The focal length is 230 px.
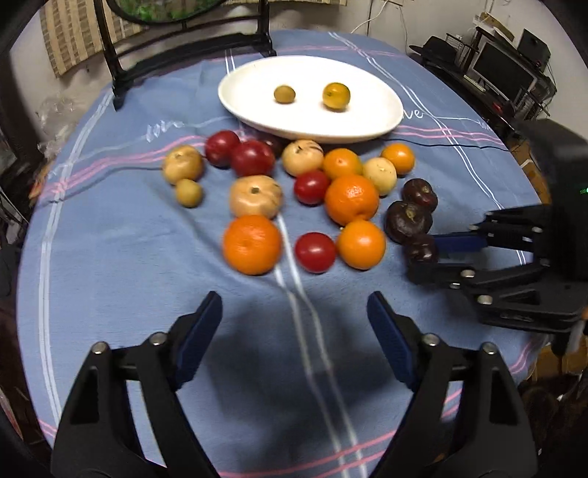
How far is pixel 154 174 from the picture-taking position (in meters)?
0.21

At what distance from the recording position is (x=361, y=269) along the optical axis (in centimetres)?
17.9

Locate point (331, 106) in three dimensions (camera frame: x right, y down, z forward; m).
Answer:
(0.047, -0.159, 0.248)

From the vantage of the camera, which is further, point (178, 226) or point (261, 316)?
point (178, 226)

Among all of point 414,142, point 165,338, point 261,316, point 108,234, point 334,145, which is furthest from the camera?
point 414,142

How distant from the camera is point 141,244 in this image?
177 mm

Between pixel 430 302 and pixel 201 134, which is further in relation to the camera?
pixel 201 134

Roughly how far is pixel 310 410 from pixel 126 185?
28.1 cm

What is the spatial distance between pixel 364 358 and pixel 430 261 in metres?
0.09

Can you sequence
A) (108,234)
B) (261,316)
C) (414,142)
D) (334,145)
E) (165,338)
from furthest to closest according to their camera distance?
1. (414,142)
2. (334,145)
3. (108,234)
4. (261,316)
5. (165,338)

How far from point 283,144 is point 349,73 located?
0.23 meters

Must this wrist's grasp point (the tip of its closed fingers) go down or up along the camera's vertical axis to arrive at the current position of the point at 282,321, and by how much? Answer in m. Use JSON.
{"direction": "down", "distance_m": 0.029}

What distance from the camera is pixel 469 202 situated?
22.1 centimetres

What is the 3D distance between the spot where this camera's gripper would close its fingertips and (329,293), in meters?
0.05

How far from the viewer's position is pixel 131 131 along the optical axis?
0.829 feet

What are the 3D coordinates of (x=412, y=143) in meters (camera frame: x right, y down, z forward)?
(0.162, -0.122, 0.261)

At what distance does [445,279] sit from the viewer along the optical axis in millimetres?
129

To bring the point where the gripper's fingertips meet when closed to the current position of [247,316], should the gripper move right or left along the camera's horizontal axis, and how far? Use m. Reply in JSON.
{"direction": "left", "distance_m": 0.033}

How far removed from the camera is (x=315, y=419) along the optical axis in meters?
0.12

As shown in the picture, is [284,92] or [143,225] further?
[284,92]

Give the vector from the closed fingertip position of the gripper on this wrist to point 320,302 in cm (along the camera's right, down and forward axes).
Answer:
(2.0, 1.7, 3.4)

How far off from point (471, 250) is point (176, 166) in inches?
10.94

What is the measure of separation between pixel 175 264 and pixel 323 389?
0.15 metres

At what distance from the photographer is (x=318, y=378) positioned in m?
0.14

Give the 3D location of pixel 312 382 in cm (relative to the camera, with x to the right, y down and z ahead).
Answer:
(1.4, 10.6, 13.4)

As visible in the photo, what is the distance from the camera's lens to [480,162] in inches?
10.35

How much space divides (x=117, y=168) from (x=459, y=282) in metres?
0.36
